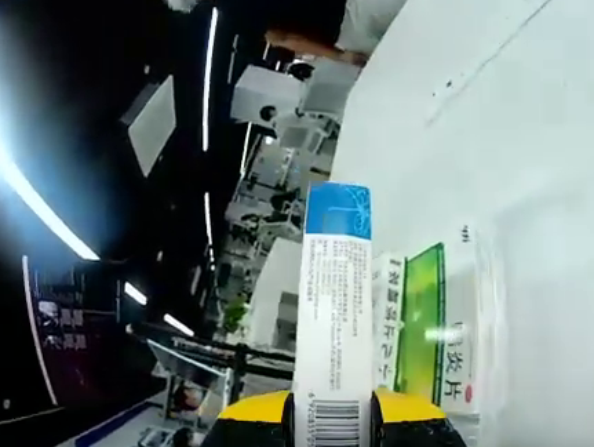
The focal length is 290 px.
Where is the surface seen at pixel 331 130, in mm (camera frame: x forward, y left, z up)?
(3187, -370, 1065)

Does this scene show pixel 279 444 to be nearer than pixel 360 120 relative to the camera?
Yes

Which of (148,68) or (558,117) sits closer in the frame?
(558,117)

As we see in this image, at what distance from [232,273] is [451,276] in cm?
541.2

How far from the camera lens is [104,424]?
2.26 m

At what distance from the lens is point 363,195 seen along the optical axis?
139 millimetres

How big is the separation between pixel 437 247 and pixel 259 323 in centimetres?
185.7

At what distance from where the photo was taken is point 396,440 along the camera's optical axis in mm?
62

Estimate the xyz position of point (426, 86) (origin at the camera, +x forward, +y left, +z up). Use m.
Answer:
(0.361, -0.179, 0.206)

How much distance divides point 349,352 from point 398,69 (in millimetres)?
584

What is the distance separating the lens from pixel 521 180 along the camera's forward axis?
15.9 centimetres

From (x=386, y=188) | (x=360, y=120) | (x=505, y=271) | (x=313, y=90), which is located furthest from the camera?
(x=313, y=90)

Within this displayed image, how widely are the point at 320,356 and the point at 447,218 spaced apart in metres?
0.20

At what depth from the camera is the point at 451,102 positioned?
11.14 inches

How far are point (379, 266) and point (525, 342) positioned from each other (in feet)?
0.42

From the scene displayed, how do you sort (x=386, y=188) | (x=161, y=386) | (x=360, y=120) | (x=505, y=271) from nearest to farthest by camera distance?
(x=505, y=271), (x=386, y=188), (x=360, y=120), (x=161, y=386)

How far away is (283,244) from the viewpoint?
2.13 metres

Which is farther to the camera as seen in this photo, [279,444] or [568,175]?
[568,175]

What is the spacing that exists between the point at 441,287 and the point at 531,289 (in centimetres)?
6.0

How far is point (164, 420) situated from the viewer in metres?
3.27

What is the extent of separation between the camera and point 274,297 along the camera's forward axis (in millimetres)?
1995

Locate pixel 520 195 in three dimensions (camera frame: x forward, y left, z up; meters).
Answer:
(0.158, -0.152, 0.025)

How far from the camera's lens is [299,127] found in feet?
10.71
